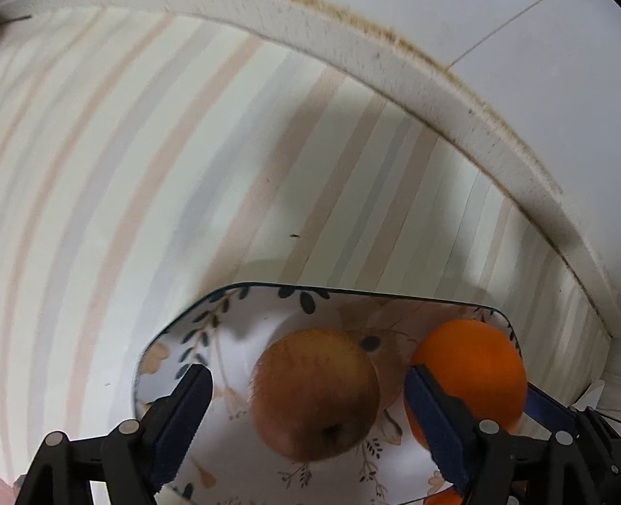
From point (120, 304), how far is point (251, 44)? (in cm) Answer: 19.3 centimetres
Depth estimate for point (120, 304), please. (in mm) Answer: 143 millimetres
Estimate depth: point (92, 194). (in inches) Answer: 5.6 inches
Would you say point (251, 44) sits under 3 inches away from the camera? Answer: no
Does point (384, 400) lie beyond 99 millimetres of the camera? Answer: yes
